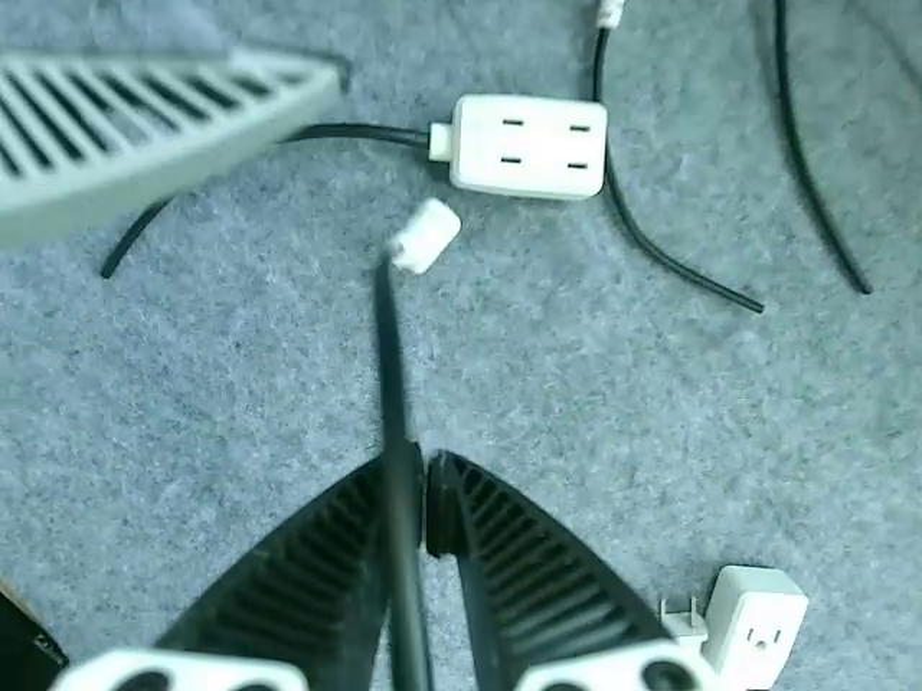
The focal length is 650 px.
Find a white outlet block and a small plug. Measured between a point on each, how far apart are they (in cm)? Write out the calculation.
White outlet block: at (527, 146), depth ~ 20.7 cm
Small plug: at (427, 235), depth ~ 21.7 cm
Gap across the image ~ 4.2 cm
Depth gap = 21.7 - 20.7 = 1.0 cm
Total distance = sqrt(gap across the image**2 + depth gap**2) = sqrt(4.2**2 + 1.0**2) = 4.3 cm
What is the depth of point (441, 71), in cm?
21.9
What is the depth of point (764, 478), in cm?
26.4
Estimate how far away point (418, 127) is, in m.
0.222
